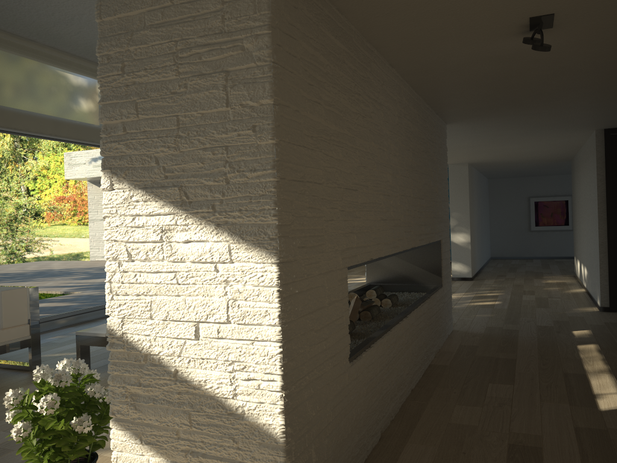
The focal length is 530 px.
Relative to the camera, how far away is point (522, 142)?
6.55 meters

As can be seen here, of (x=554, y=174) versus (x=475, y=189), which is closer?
(x=475, y=189)

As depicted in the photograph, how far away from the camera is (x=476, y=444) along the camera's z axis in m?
2.52

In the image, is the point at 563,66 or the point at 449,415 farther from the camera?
the point at 563,66

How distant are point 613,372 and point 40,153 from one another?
5.62 meters

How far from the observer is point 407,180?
3.39 metres

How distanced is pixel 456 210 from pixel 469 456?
686cm

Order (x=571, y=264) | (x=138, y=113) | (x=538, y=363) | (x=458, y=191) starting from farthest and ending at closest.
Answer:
(x=571, y=264) → (x=458, y=191) → (x=538, y=363) → (x=138, y=113)

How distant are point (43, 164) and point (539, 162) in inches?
301

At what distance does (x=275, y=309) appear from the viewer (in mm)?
1648

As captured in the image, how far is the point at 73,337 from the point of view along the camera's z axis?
5342 millimetres

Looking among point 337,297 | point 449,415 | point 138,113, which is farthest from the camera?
point 449,415

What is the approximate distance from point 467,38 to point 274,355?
6.15ft

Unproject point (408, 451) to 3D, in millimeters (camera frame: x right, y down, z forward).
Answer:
(465, 1050, 2476)

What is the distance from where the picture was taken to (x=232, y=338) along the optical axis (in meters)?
1.71

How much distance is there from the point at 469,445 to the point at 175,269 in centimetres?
166

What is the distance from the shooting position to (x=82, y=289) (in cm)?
617

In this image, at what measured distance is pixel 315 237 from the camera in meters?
1.91

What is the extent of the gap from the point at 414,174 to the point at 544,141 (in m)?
3.70

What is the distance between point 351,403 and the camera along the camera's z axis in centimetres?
223

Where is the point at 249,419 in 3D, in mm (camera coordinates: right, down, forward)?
(-186, 617, 1688)

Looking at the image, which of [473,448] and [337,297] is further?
[473,448]

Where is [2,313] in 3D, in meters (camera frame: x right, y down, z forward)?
(-2.22, 0.65, 3.87)
